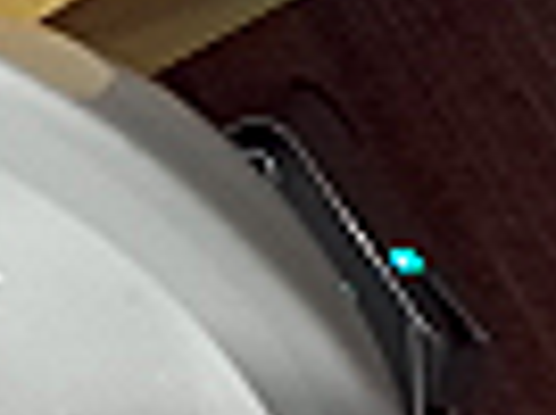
Pick the nearer of the point at (360, 278) and the point at (153, 319).
The point at (153, 319)
Can you estimate how far the point at (103, 236) is from the point at (95, 95)? A rough figure will do.
2 centimeters
What's the as-the-crow-flies distance from the point at (45, 186) to the point at (526, 62)? A rough figure will do.
89 centimeters
how far the point at (360, 278) from the point at (70, 261)
A rough figure will do.
57 centimeters
Estimate the camera's range to the point at (103, 236). A rough figure will do.
11 centimeters
So how much further back is the point at (526, 62) than the point at (45, 186), then? A rough figure will do.
81 centimeters
Where along the depth axis is the point at (70, 261), counting from the camera? A rough figure will do.
16 centimeters
